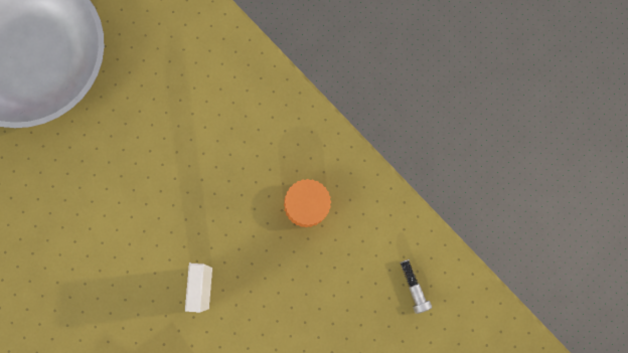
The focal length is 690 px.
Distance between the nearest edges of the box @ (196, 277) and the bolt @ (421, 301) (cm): 9.9
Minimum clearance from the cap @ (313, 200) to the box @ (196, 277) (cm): 4.8
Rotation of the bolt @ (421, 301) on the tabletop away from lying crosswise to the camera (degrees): 69
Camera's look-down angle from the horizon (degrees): 80
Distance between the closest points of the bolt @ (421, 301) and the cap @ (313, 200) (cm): 4.6
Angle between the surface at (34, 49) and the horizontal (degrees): 0
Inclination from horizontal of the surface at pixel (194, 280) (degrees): 1
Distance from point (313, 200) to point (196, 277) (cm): 8.1
